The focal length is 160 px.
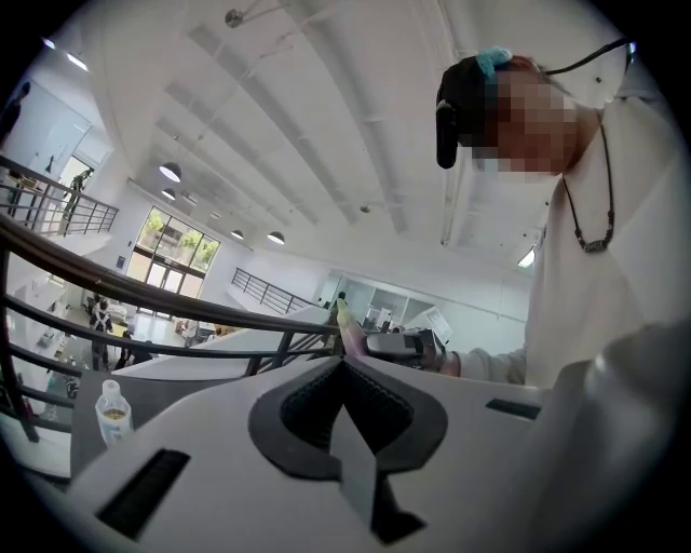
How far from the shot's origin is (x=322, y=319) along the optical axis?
10.531 ft

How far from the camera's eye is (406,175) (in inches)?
92.17

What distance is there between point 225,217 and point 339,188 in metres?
4.700

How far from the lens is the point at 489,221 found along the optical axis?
2180 millimetres

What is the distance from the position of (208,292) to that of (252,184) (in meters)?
4.615

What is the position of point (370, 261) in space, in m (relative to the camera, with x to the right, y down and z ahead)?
(0.689, -0.370, 4.070)

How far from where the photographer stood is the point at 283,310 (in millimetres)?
4832

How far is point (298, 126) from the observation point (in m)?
2.149

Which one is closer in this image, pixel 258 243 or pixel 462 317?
pixel 462 317

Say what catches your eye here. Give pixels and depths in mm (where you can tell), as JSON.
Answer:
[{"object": "bottle", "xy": [112, 412]}, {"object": "eggplant", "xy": [347, 322], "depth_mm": 227}]

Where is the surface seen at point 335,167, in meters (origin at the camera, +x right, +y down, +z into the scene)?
(-0.161, -2.127, 2.852)

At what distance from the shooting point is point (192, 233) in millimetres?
4918

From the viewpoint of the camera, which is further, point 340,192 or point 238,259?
point 238,259

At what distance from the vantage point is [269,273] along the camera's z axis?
18.393 ft

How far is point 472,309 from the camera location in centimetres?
278.5

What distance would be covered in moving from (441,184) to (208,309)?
3.080 m

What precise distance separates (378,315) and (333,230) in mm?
3031

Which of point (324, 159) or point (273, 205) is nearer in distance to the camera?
point (324, 159)
